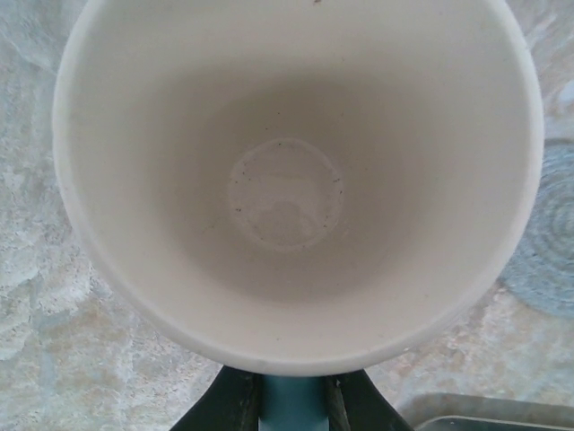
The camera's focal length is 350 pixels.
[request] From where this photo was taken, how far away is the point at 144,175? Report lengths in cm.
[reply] Its depth is about 8.7 centimeters.
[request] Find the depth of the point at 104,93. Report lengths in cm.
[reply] It's about 6.9 centimeters away.
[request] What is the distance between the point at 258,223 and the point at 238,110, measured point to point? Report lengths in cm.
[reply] 5.4 centimeters or so.
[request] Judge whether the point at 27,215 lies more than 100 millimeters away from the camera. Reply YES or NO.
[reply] YES
